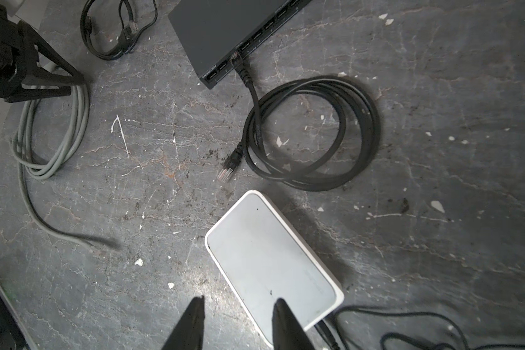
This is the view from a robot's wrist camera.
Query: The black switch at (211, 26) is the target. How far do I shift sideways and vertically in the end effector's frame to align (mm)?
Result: left: 26mm / up: 131mm
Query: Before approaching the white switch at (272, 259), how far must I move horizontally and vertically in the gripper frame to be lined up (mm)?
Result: right: 28mm / down: 36mm
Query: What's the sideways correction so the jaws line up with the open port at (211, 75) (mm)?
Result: left: 27mm
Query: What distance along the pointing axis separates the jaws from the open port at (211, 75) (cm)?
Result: 19.4cm
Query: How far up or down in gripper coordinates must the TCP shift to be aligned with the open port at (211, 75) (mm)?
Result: up: 87mm
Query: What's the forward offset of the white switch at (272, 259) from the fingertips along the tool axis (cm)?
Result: 6.3cm
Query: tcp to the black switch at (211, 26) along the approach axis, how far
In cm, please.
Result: 20.6cm
